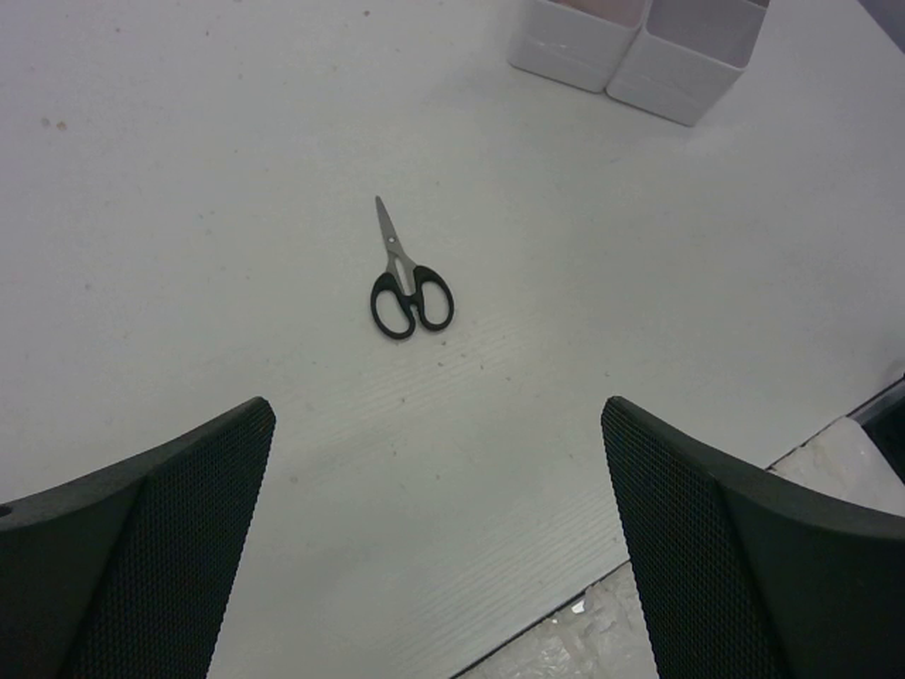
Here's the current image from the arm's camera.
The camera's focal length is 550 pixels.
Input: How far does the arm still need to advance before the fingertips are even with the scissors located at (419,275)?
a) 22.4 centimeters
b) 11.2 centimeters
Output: a
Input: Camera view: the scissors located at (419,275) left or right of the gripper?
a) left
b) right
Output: a
